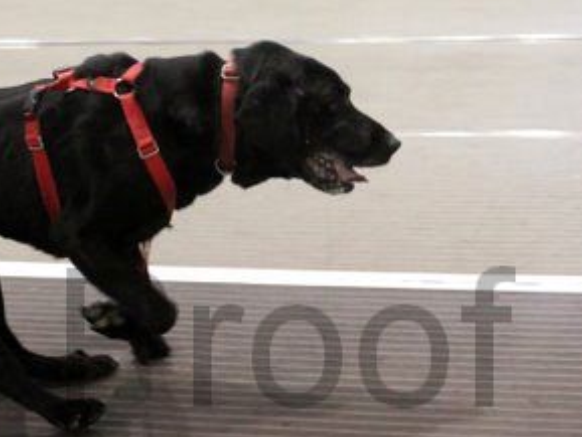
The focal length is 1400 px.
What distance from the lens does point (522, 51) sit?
18.1 ft

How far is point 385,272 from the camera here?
374cm

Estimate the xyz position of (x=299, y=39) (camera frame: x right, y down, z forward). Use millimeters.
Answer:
(34, -746, 5834)

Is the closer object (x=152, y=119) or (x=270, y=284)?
(x=152, y=119)

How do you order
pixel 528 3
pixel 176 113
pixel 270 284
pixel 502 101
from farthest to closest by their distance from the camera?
pixel 528 3 > pixel 502 101 > pixel 270 284 > pixel 176 113

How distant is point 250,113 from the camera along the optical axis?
280 centimetres

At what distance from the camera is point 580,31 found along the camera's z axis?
5685 millimetres

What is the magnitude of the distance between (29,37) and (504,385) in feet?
11.9

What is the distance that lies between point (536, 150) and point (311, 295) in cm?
124

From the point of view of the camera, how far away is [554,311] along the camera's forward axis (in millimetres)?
3451

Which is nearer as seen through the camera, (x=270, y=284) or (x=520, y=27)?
(x=270, y=284)

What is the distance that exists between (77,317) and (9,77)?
2.21 m

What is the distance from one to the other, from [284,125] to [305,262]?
105cm

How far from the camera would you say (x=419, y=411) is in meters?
3.05

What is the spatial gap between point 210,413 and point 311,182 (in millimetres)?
574

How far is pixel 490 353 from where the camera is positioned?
3.27m

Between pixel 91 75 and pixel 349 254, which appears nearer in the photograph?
pixel 91 75

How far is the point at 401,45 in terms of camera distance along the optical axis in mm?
5697

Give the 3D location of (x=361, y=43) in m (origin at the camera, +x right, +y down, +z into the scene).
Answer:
(0.29, -0.72, 5.76)

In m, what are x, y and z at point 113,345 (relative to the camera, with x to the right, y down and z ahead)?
(-0.44, 0.31, 3.47)

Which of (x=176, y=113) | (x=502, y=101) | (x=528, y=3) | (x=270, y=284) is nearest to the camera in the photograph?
(x=176, y=113)

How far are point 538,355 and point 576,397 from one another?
0.21 m

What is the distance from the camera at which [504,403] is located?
306 centimetres
